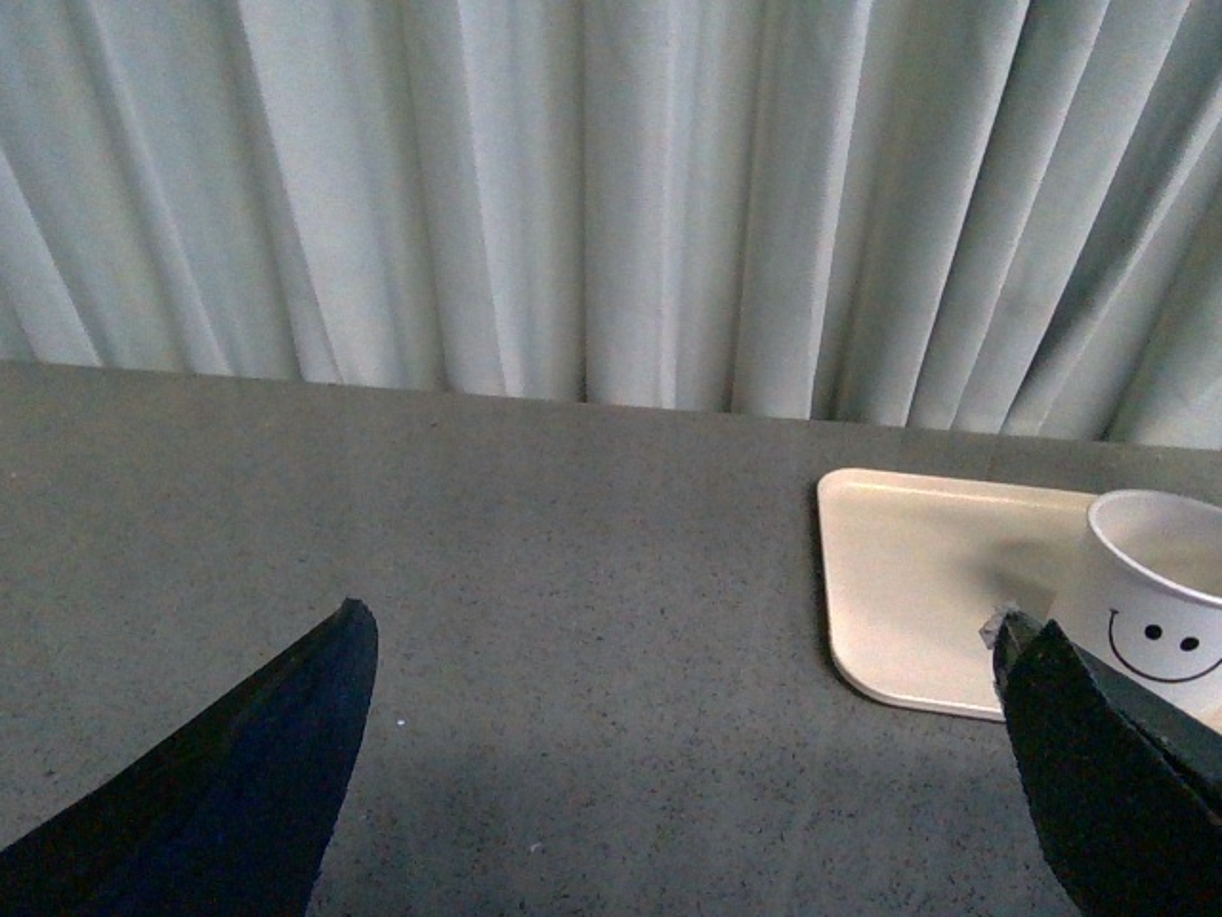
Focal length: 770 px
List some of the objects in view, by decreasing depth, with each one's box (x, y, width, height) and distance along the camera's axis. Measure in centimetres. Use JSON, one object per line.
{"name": "white curtain", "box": [0, 0, 1222, 447], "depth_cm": 55.2}
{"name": "beige plastic tray", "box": [817, 468, 277, 252], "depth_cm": 49.8}
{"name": "white smiley face cup", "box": [1048, 491, 174, 227], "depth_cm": 35.4}

